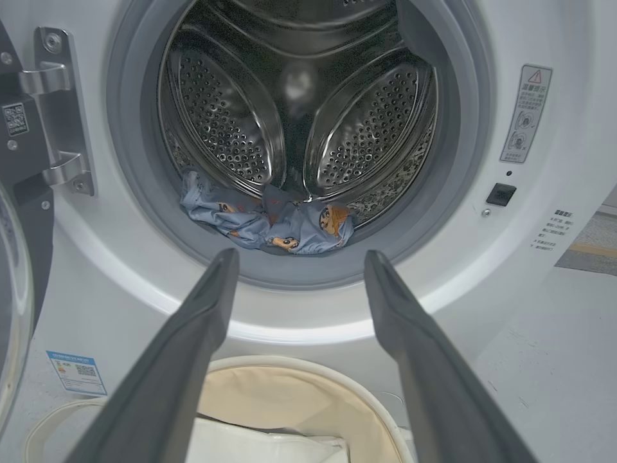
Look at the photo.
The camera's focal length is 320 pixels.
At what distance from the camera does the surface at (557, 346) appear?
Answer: ~32.4 inches
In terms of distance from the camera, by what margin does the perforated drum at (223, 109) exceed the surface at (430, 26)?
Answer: ~13.8 inches
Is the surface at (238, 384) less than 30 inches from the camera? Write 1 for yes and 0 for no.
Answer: 1
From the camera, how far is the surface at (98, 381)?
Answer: ~18.0 inches
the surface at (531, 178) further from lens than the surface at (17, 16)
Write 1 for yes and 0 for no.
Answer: 1
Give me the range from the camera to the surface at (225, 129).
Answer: ~24.2 inches
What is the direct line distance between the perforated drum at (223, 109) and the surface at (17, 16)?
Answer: ~15.8 inches
